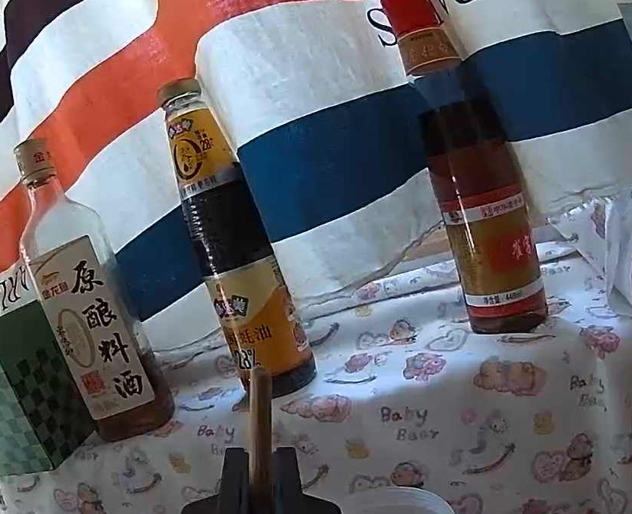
Range to the spot at (20, 263)? Tell me briefly.
Close to 424 millimeters.
From this vantage point, how far off is the spot at (144, 426)? Answer in a sentence.
The depth is 333 millimeters.
How far does the spot at (55, 75) lie from the point of view of this shot? Tell me briefly.
Maybe 332 millimeters.
